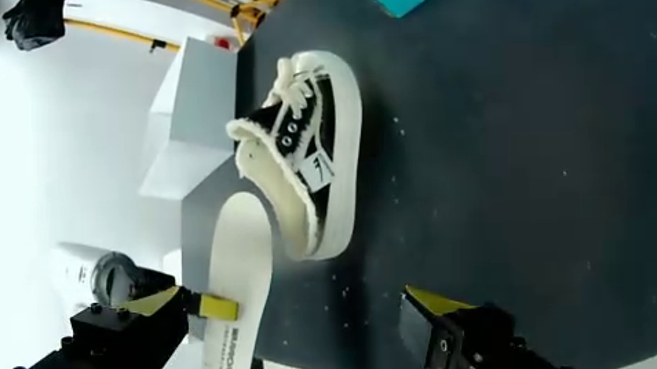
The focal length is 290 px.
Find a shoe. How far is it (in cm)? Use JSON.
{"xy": [298, 141], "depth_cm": 28.8}
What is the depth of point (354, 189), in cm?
31.5
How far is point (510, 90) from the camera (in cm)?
18.4
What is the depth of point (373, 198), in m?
0.295
